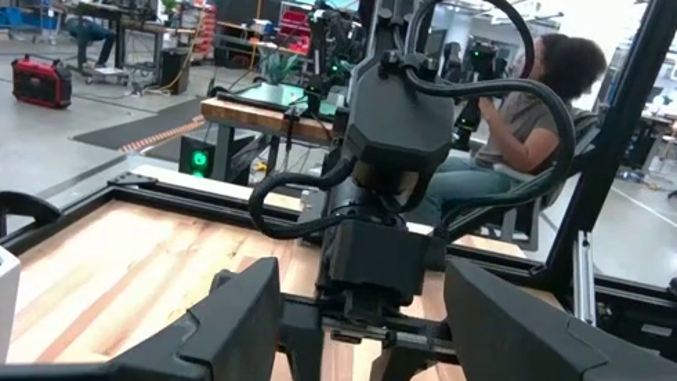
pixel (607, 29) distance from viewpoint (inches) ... 160.9
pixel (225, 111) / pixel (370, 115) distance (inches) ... 59.9
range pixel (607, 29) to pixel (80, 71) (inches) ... 206.9
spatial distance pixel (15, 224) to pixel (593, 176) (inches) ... 31.3
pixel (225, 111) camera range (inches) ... 66.3
